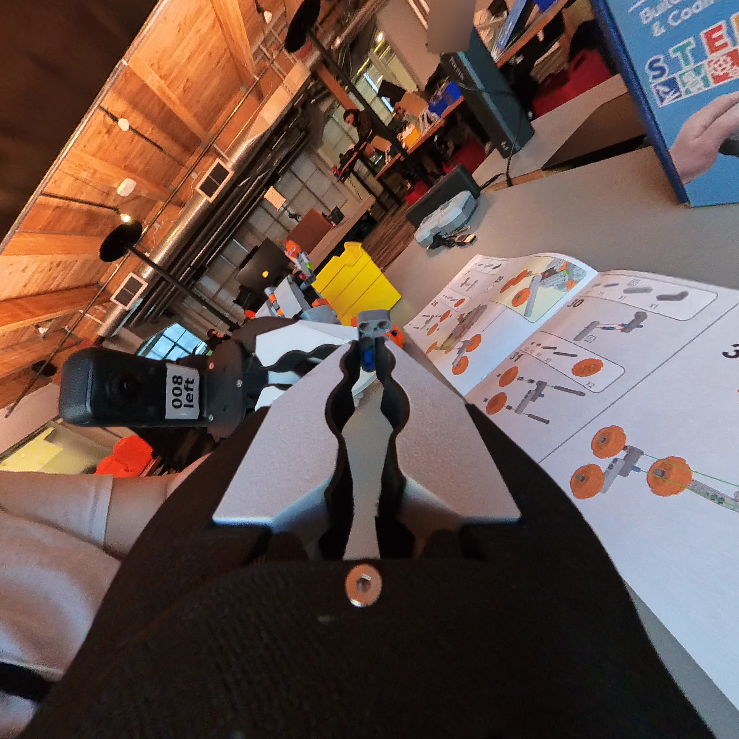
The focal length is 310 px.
What distance separates the point at x=4, y=310 from the camera?

Approximately 4.129 meters.

The point at x=591, y=521 — depth?

Approximately 0.130 meters.

Report the point-to-point distance between the point at x=591, y=521 and the point at x=47, y=546.

Approximately 0.447 meters.

Which would the camera see as farther away: the point at x=329, y=515 or the point at x=9, y=481?

The point at x=9, y=481.

Which is closer to where the photo was taken from, the point at x=186, y=62 or the point at x=47, y=546?

The point at x=47, y=546.

